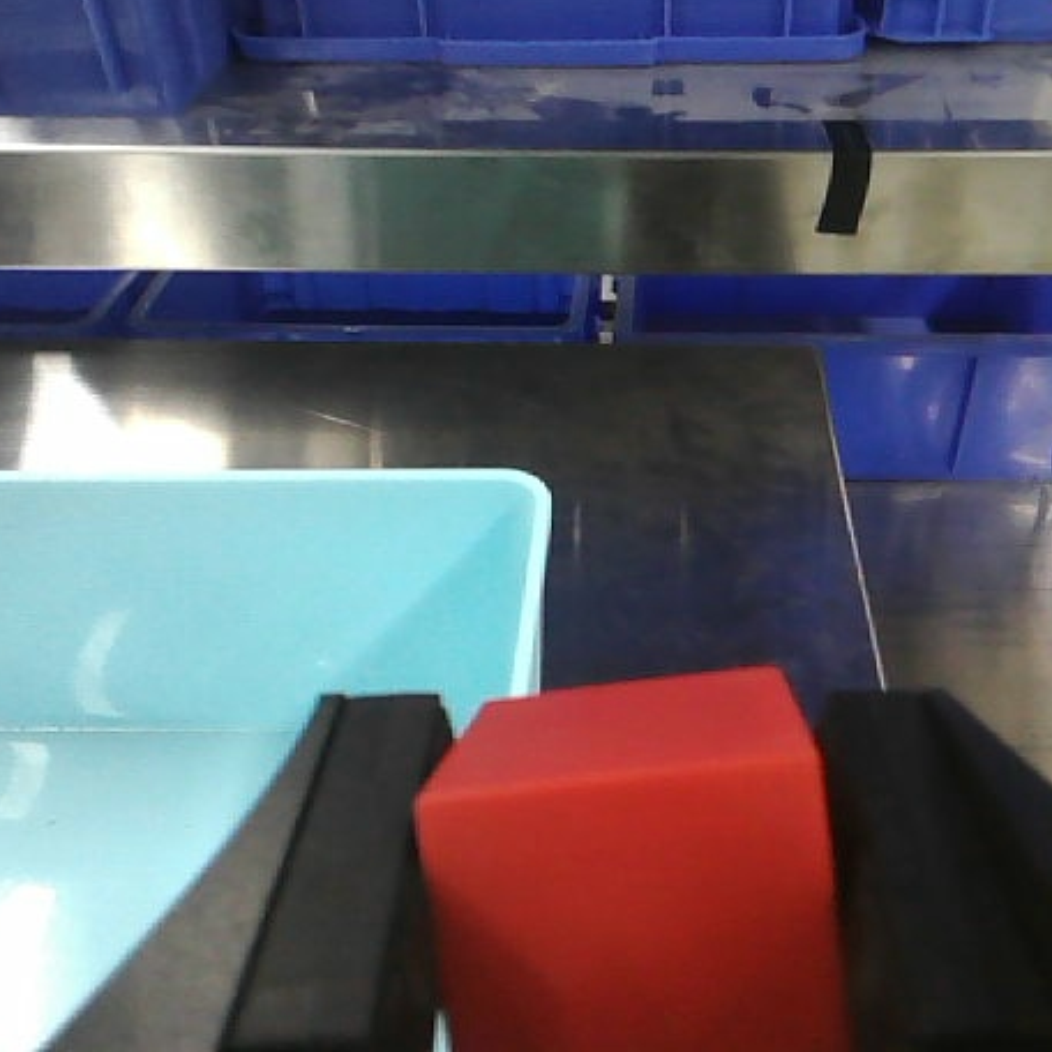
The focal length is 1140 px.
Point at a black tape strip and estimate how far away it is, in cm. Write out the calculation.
Position in the image: (850, 176)
Edges: (842, 235), (849, 122)
Span in the image = √((849 - 842)² + (235 - 122)²) = 113 px
True span ≈ 5.1 cm
Distance = focal length · true span / span in the image = 1140 · 5.1 / 113 = 51.5 cm
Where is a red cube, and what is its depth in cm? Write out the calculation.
Position in the image: (624, 833)
Edges: (429, 896), (829, 856)
Span in the image = √((829 - 429)² + (896 - 856)²) = 402 px
True span ≈ 3.3 cm
Distance = focal length · true span / span in the image = 1140 · 3.3 / 402 = 9.4 cm
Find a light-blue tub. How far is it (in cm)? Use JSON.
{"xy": [116, 649], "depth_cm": 35.7}
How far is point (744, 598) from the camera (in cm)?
42.9
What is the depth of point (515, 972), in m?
0.10
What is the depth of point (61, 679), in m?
0.36
